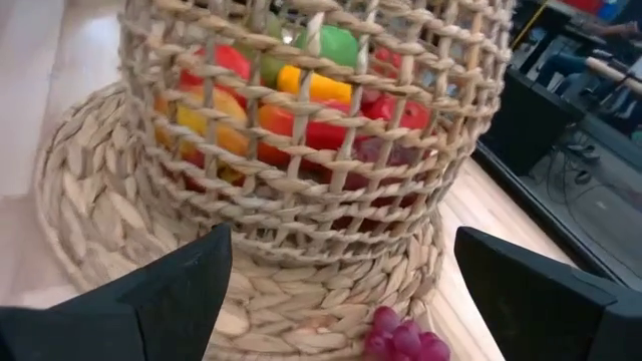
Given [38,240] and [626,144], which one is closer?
[38,240]

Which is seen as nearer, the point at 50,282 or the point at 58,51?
the point at 50,282

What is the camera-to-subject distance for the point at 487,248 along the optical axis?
90 mm

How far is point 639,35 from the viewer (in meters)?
2.227

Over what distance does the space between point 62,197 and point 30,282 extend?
0.062 meters

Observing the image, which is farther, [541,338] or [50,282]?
[50,282]

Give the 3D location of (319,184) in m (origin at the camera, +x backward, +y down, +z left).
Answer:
(-0.192, 0.001, -0.001)

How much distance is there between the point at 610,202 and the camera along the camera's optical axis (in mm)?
2326

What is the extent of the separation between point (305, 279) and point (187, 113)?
14.1cm

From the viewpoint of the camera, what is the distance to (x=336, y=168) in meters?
0.180

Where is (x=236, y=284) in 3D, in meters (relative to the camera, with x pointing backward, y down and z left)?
(-0.223, 0.070, 0.056)

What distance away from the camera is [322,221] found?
0.199m

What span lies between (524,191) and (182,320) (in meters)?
0.487

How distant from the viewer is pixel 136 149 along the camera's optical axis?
27.8cm

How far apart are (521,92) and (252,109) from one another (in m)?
2.513

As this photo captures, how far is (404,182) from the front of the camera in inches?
8.10

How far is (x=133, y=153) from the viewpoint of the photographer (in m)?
0.275
